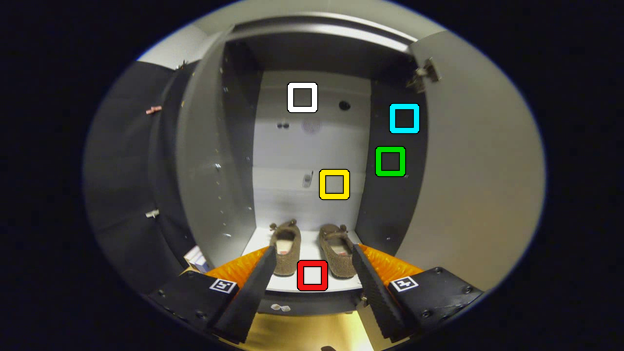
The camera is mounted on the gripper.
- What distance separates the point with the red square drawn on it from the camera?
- 0.307 meters or so.
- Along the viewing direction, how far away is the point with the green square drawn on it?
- The camera is 0.336 meters from the point with the green square drawn on it.
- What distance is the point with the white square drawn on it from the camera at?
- 0.414 meters, roughly.
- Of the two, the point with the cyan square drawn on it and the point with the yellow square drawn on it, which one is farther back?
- The point with the yellow square drawn on it lies farther out.
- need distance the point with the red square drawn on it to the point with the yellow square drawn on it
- About 0.305 meters.
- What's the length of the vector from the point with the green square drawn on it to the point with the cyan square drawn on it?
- Roughly 0.119 meters.
